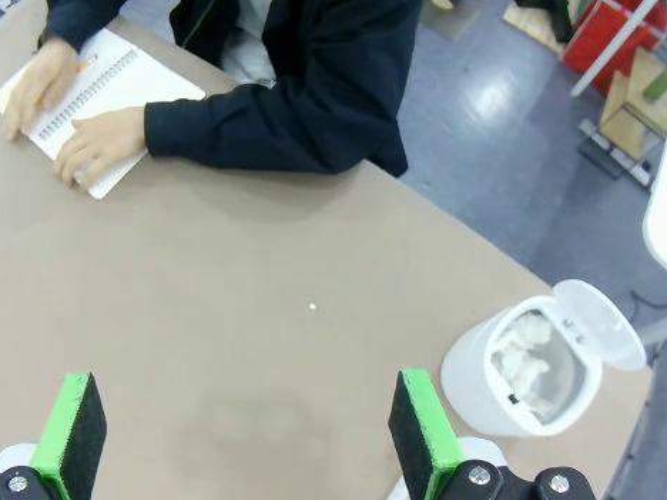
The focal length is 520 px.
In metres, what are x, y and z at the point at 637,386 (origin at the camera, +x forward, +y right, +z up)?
(0.644, 0.442, -0.192)

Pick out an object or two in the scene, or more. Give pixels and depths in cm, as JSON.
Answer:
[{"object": "open white lidded bin", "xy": [506, 378], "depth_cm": 52.8}]

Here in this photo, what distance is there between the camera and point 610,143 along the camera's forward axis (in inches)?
73.65

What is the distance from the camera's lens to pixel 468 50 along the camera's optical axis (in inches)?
77.50

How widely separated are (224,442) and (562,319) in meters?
0.398

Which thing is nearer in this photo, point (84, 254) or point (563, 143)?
point (84, 254)

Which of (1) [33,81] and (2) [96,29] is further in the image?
(2) [96,29]

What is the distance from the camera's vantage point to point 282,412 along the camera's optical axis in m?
0.575

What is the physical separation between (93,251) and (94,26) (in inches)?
13.92

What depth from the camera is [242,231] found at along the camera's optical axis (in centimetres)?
63.9

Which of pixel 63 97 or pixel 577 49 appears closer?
pixel 63 97

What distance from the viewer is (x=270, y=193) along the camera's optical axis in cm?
66.1

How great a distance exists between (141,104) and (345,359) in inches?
17.47

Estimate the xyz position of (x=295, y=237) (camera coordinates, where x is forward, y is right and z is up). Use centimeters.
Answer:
(64.6, -4.7, 1.6)

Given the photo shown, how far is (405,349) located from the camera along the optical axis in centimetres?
61.7

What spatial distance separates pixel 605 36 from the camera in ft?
5.779

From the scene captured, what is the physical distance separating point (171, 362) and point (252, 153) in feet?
0.882

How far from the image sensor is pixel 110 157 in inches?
23.69
